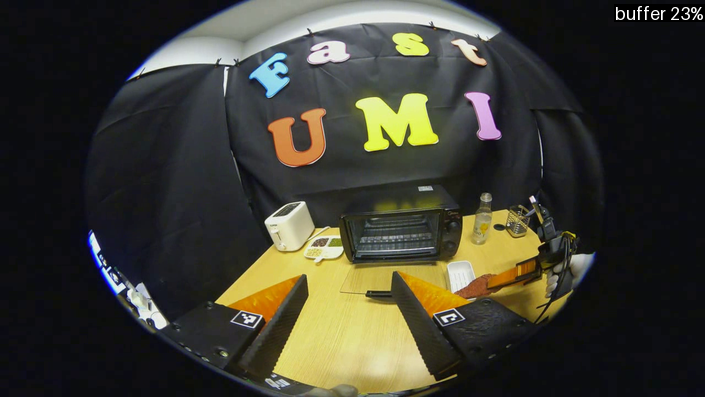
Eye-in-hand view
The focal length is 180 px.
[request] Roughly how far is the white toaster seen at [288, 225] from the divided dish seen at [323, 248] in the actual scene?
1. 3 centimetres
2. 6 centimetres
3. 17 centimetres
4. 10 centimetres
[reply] 3
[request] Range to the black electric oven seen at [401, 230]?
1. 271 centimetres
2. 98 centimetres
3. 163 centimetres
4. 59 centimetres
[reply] 4
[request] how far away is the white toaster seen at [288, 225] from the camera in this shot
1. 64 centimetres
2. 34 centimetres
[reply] 1
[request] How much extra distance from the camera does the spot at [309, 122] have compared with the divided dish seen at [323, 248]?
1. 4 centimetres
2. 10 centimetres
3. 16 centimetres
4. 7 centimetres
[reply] 2
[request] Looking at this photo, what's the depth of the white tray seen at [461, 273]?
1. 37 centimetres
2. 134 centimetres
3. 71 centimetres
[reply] 1
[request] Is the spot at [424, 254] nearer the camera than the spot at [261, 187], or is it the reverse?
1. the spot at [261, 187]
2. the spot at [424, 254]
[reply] 2
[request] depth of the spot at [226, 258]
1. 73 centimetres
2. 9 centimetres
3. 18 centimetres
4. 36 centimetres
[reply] 1
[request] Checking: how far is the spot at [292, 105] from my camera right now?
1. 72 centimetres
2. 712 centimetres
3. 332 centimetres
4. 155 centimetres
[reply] 1
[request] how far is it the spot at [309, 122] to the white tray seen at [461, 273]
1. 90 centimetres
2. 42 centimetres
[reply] 1
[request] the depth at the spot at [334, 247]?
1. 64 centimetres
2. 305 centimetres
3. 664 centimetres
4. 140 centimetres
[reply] 1
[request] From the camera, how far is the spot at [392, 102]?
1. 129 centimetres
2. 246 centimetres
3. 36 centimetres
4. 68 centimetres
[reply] 4
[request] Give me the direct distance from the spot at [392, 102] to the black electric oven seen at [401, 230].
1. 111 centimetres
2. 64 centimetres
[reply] 2
